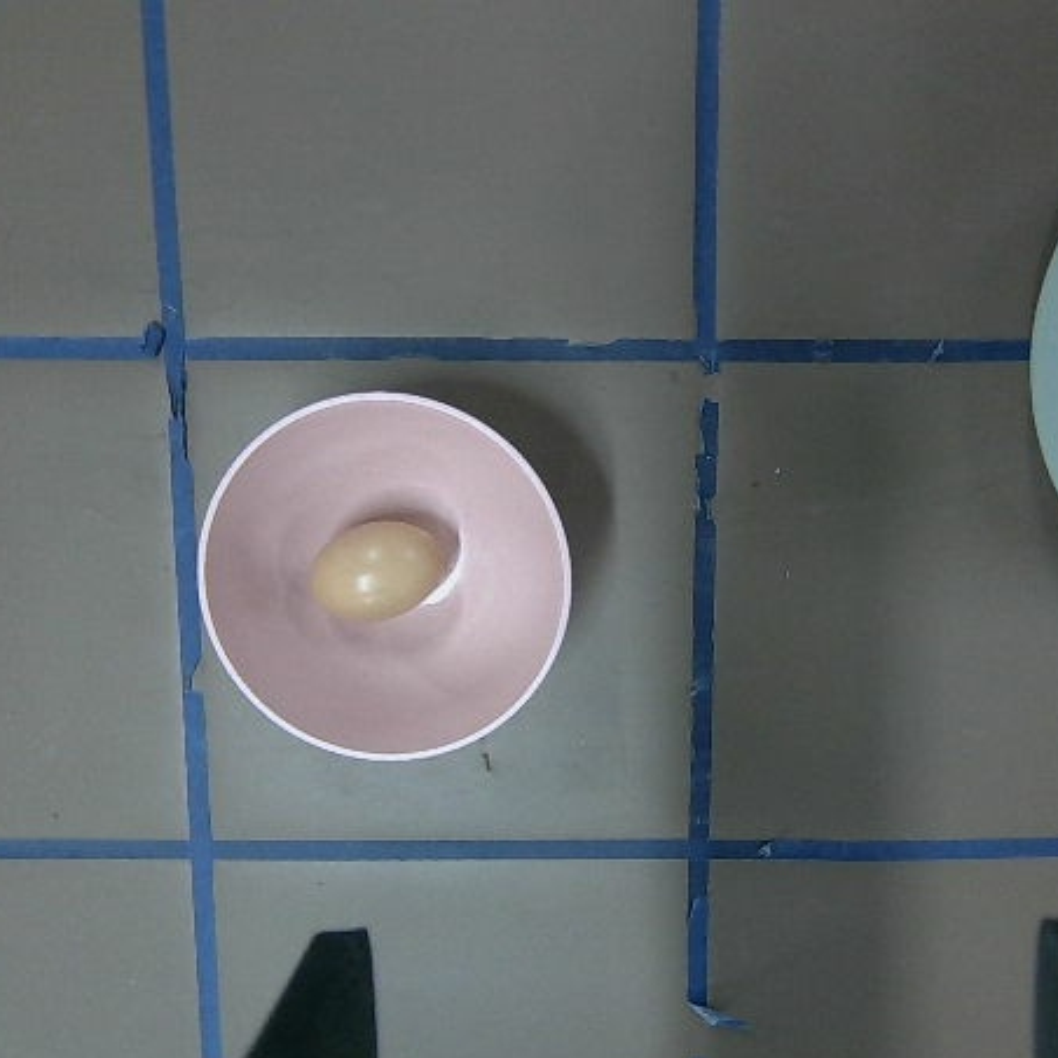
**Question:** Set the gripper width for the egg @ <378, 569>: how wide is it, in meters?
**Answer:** 0.056 meters

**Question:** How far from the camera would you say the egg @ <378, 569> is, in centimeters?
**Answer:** 46.4 centimeters

